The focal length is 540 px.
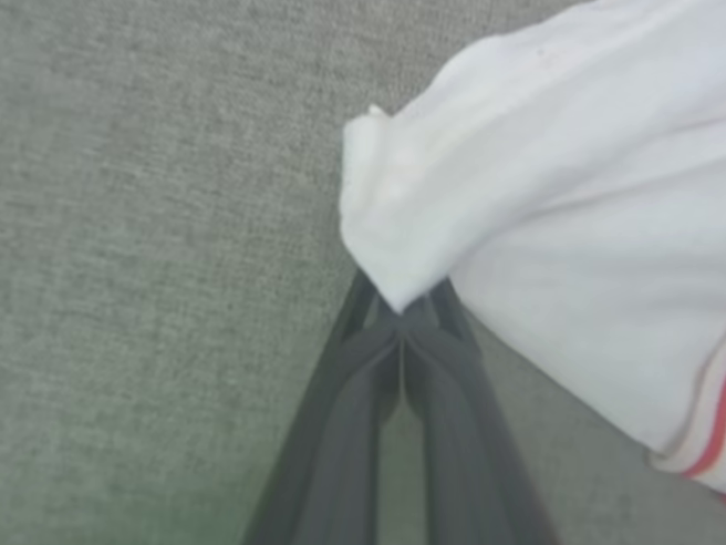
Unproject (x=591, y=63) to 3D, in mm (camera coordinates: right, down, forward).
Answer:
(48, -44, 107)

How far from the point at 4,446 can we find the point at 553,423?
0.337 ft

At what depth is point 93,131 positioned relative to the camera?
4.25 inches

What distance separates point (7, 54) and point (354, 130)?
70 mm

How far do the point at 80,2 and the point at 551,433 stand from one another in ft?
0.42

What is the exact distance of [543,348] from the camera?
110mm

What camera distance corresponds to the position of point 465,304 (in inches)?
4.24

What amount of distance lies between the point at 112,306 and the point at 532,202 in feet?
0.27

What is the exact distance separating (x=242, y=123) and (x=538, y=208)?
0.201 ft

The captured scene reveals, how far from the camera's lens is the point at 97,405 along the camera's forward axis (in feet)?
0.35

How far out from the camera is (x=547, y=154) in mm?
102

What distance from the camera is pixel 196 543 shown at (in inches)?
4.17

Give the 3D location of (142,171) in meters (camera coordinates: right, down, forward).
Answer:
(-0.042, -0.020, 0.108)

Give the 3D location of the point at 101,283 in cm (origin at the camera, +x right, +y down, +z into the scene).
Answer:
(-4.8, 0.2, 10.7)

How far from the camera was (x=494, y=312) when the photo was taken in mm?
108

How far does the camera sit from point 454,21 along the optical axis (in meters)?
0.11

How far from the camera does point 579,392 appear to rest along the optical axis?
112mm
